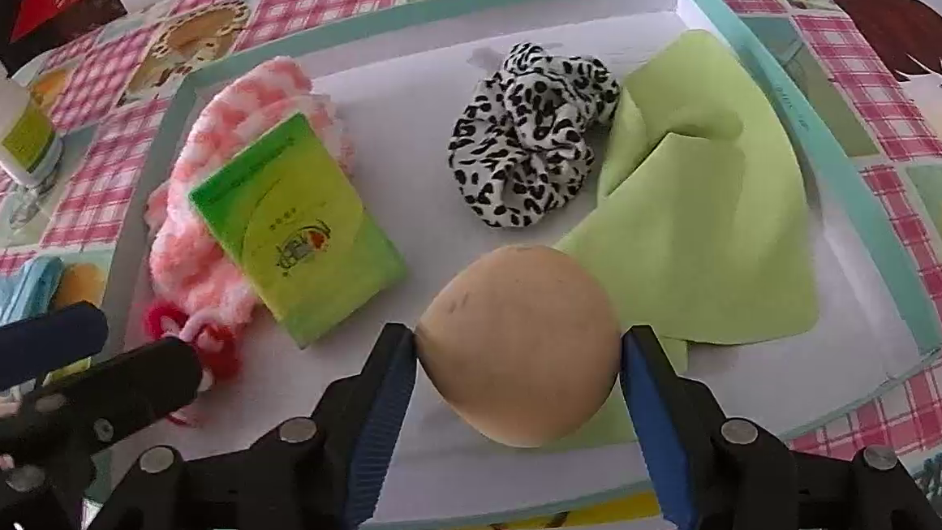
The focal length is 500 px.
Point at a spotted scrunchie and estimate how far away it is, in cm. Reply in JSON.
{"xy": [518, 149], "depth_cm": 17.7}
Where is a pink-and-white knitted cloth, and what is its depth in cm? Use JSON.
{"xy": [194, 274], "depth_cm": 16.7}
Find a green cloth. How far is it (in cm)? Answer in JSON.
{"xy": [694, 238], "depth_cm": 16.2}
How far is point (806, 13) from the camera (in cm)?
25.9
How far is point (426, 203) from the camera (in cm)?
19.7
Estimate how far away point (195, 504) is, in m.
0.060
